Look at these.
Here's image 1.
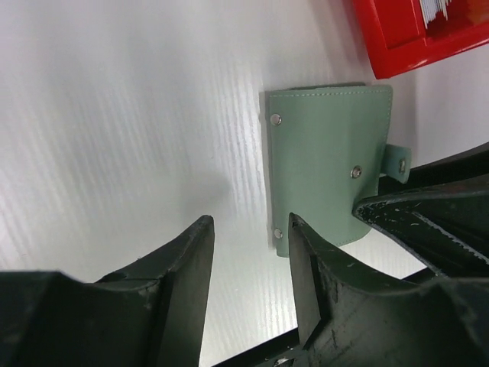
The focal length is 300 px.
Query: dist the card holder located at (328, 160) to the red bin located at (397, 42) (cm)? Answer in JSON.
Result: {"result_cm": 7.3}
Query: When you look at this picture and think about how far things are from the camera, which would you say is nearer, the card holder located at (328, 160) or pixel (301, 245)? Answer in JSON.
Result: {"result": "pixel (301, 245)"}
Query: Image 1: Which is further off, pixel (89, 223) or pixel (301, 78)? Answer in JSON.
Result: {"result": "pixel (301, 78)"}
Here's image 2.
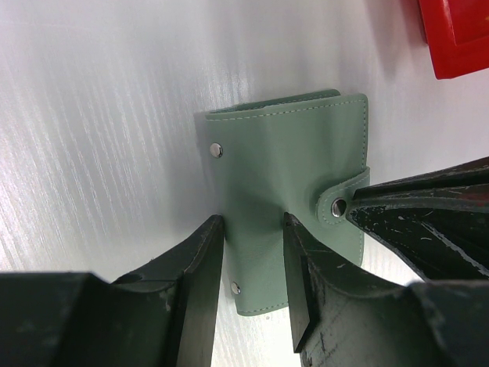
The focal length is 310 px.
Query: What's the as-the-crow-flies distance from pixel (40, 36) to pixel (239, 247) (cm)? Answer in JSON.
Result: {"result_cm": 11.6}
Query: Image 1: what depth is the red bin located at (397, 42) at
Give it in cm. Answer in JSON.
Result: {"result_cm": 15.9}
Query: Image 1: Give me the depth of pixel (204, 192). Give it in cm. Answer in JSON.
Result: {"result_cm": 17.5}
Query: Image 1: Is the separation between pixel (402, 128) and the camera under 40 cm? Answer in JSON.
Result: {"result": true}
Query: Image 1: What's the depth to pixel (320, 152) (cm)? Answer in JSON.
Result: {"result_cm": 18.0}
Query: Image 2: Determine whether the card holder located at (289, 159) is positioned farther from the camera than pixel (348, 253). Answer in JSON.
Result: {"result": false}
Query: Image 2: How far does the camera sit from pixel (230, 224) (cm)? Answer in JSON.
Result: {"result_cm": 14.3}
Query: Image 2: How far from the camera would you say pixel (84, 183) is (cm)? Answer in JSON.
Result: {"result_cm": 12.6}
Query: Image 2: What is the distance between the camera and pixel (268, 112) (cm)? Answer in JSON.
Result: {"result_cm": 13.1}
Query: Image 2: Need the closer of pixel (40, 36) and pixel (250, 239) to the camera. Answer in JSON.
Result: {"result": "pixel (40, 36)"}
